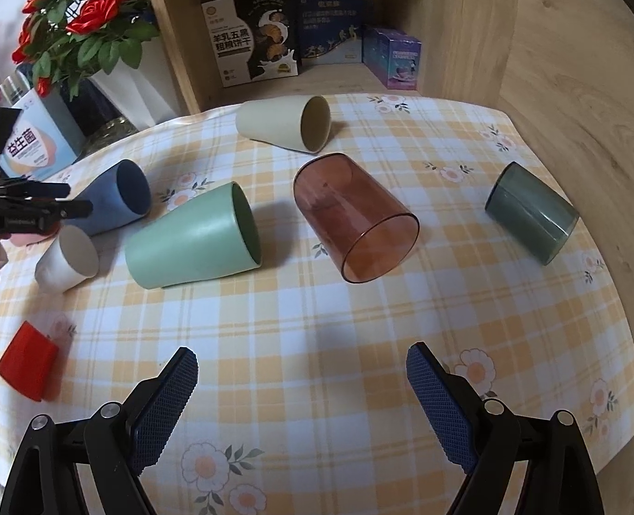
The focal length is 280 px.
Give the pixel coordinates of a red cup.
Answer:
[27, 361]

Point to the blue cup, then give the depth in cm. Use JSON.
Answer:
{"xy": [113, 200], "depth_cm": 24.0}

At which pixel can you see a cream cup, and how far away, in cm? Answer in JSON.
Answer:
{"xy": [286, 121], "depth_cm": 28.3}

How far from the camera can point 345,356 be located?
0.195 metres

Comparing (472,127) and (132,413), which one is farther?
(472,127)

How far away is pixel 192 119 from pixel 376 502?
20.22 inches

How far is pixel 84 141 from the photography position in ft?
1.572

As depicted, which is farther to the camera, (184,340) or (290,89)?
(290,89)

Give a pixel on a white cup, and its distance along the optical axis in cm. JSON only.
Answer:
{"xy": [67, 260], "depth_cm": 19.8}

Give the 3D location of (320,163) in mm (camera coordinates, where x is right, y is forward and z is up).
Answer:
(3, 222, 76)

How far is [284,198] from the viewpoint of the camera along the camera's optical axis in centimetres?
28.4

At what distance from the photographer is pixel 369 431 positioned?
0.536 ft

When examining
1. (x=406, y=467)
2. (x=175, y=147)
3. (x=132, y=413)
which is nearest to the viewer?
(x=132, y=413)

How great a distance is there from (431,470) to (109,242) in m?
0.384

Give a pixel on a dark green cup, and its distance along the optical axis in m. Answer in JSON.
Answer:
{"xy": [530, 211], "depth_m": 0.211}

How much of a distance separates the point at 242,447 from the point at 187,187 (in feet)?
0.919

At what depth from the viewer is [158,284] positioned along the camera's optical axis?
0.689ft

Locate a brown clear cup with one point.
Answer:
(352,216)

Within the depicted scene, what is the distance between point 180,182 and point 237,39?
383 millimetres

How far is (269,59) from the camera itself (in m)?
0.498

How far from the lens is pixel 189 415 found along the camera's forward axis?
0.170 metres

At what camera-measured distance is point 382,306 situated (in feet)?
0.706

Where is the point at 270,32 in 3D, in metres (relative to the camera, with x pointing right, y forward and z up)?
(-0.084, 0.445, 0.467)
